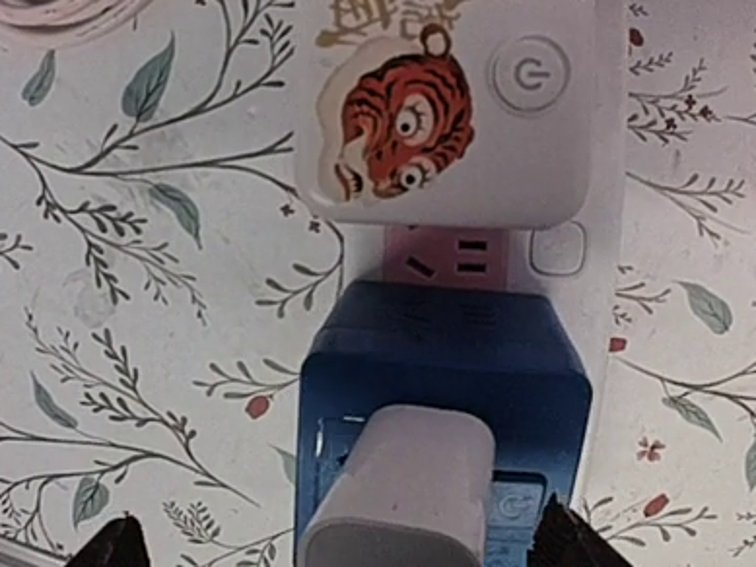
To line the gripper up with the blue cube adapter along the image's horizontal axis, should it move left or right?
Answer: right
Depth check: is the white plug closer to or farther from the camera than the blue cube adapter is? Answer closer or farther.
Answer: closer
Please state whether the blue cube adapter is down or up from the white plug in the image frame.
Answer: up
